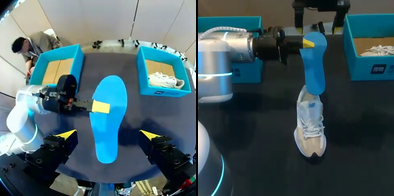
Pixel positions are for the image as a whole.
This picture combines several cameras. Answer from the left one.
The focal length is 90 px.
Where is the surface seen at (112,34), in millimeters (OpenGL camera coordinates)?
(231, 1243, -1329)

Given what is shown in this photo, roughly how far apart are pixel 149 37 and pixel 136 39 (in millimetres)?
320

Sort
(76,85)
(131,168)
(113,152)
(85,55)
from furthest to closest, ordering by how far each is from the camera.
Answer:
(85,55) > (131,168) > (76,85) > (113,152)

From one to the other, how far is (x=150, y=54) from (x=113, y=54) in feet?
0.922

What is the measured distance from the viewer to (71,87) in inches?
9.36

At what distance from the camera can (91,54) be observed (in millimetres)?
622

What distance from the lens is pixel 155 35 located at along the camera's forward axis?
114.1 centimetres

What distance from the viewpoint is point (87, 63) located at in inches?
23.77

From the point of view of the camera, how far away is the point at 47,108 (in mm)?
207

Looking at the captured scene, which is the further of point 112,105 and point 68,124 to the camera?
point 68,124

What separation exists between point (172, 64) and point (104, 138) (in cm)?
79.6

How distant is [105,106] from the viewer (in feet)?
0.637

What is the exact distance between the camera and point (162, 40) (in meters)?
1.225

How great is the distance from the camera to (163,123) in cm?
42.8

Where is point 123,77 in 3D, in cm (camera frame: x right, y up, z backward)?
(16.4, 14.1, -54.3)

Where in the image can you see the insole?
(108,116)

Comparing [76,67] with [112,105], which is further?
[76,67]

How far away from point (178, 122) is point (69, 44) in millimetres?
2071
